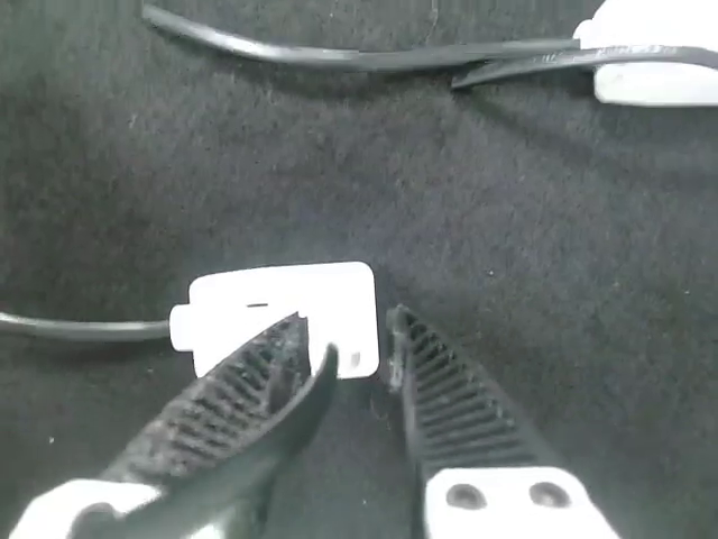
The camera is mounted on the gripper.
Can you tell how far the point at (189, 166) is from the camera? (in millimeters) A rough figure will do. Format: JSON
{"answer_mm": 152}
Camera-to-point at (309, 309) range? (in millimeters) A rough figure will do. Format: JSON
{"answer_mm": 133}
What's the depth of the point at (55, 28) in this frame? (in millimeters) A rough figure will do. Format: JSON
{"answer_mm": 152}
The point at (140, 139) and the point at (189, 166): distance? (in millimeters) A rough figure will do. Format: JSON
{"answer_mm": 16}
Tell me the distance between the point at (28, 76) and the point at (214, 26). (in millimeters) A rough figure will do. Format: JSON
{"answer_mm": 58}
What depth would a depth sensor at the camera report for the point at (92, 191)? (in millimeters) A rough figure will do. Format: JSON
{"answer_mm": 152}
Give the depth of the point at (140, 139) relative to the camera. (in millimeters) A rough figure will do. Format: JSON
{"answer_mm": 152}
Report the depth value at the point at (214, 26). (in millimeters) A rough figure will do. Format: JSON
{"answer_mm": 151}
